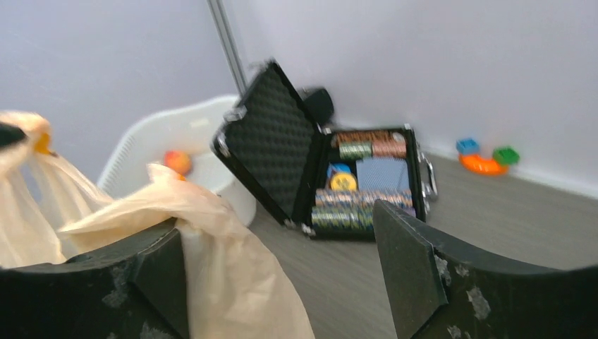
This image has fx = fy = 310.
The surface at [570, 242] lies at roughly 457 mm from the camera.
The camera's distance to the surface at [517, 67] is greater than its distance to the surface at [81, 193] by 208 mm.
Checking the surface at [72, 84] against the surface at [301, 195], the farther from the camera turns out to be the surface at [72, 84].
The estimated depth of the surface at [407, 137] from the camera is 657 mm.
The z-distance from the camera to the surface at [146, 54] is 758 mm.
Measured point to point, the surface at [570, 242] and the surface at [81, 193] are 645 mm apart.
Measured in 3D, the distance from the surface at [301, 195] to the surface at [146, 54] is 547 mm.
